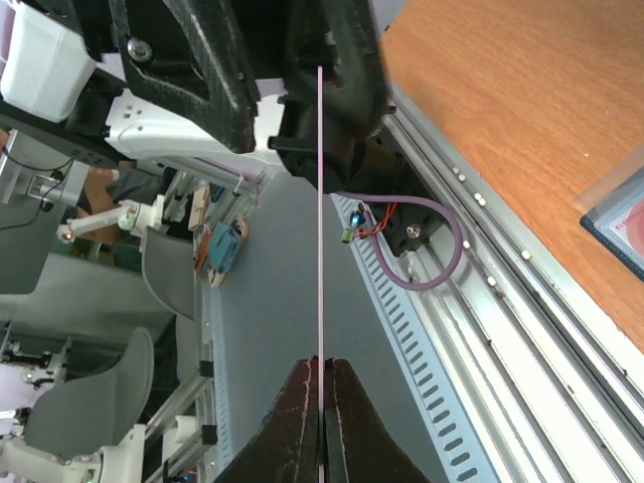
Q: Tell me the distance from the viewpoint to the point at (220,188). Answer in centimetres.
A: 93.8 centimetres
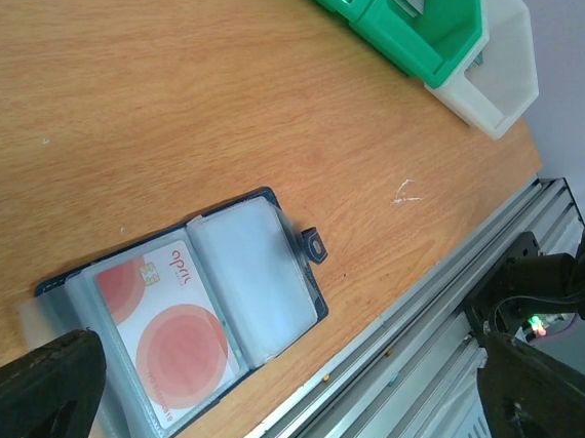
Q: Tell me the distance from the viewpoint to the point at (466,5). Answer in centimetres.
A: 41.3 centimetres
